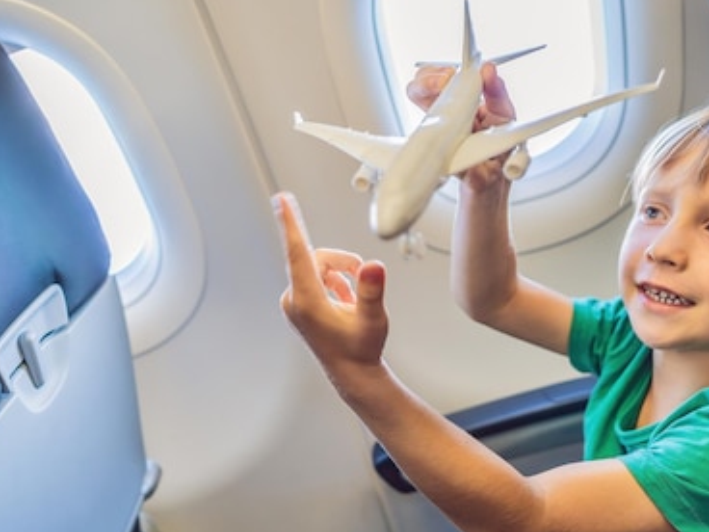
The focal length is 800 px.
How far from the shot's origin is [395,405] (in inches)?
28.9

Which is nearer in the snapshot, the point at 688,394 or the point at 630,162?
the point at 688,394

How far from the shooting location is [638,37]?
1.39 metres

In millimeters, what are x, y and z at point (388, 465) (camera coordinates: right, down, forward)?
(63, 371, 1470)

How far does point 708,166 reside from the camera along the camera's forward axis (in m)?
0.91

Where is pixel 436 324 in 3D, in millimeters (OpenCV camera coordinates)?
(173, 124, 1676)

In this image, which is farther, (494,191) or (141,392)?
(141,392)

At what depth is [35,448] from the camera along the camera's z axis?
0.92 m

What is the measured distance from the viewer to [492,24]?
5.06 ft

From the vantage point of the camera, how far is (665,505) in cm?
77

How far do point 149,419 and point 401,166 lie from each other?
4.38 ft

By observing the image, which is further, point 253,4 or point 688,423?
point 253,4

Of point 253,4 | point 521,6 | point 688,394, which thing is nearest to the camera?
point 688,394

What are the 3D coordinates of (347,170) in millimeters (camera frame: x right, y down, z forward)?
(-12, -175, 1474)

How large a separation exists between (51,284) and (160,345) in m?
0.67

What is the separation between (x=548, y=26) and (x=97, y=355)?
3.36ft

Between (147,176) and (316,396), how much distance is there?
1.96 feet

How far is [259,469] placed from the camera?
180 cm

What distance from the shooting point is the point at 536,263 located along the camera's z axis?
1.64 metres

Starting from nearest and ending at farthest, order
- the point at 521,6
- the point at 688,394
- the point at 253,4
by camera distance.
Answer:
1. the point at 688,394
2. the point at 253,4
3. the point at 521,6

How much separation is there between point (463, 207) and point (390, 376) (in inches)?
16.5

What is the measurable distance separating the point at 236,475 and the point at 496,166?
1.08 m

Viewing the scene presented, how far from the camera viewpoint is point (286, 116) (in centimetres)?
140
